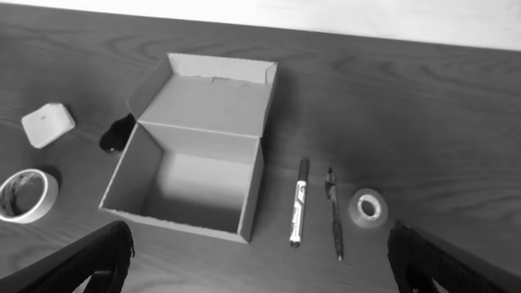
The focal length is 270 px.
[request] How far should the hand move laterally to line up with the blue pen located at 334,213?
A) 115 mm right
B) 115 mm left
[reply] A
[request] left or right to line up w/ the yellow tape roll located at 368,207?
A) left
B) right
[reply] B
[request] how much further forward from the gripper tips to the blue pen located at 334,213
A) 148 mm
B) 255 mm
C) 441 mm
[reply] B
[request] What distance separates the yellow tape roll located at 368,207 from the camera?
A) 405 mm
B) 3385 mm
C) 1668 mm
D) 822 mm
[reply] A
